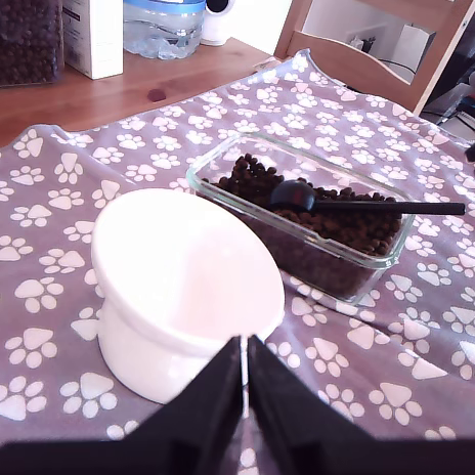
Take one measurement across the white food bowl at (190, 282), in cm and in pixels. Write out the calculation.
Actual size ≈ 12.7 cm
Opposite edges: (99, 327), (250, 230)
Size in pixels = √((250 − 99)² + (327 − 230)²) = 179 px
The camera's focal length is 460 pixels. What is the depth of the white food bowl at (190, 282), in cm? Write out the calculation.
Depth = focal length × actual size / size in pixels = 460 × 12.7 / 179 = 32.6 cm
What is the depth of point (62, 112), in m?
0.563
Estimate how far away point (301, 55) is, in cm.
77.6
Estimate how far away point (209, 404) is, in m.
0.092
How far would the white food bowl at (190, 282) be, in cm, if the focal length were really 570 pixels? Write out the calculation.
Depth = focal length × actual size / size in pixels = 570 × 12.7 / 179 = 40.4 cm
